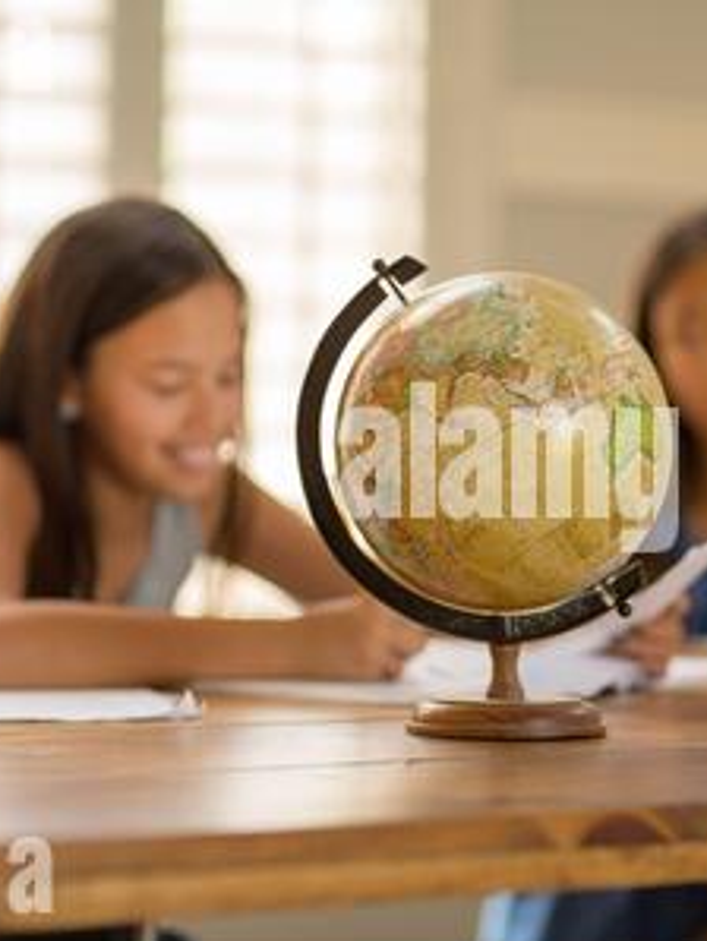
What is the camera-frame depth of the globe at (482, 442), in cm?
185.4
